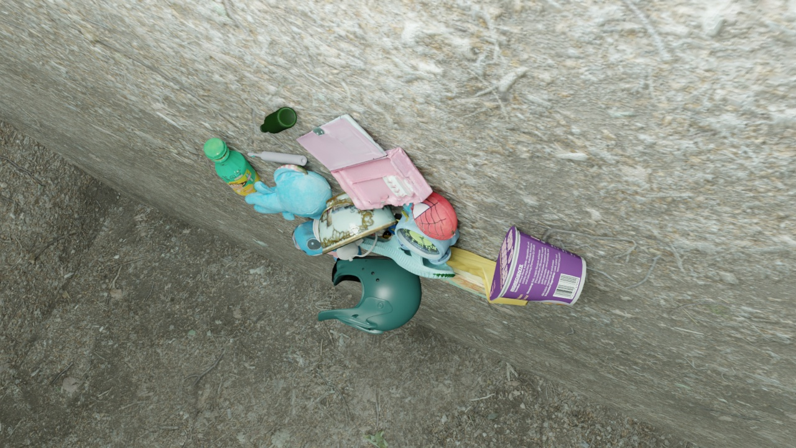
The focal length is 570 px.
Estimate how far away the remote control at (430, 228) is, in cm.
114.6
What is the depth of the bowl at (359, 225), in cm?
109.8
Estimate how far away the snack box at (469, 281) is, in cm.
133.8
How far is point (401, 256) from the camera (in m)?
1.20
